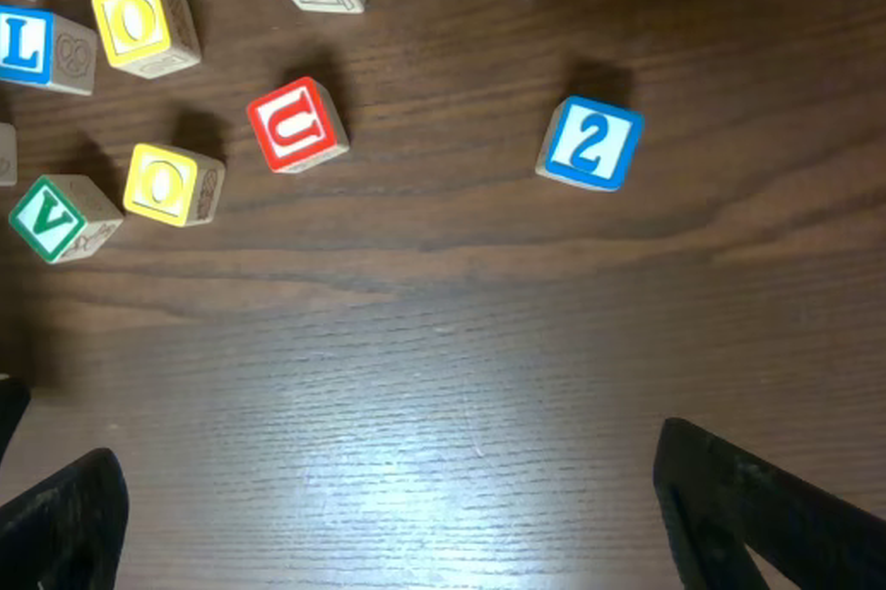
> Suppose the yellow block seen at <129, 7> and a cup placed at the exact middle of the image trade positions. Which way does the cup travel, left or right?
left
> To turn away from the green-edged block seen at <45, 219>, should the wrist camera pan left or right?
right
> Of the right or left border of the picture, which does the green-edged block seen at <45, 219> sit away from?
right
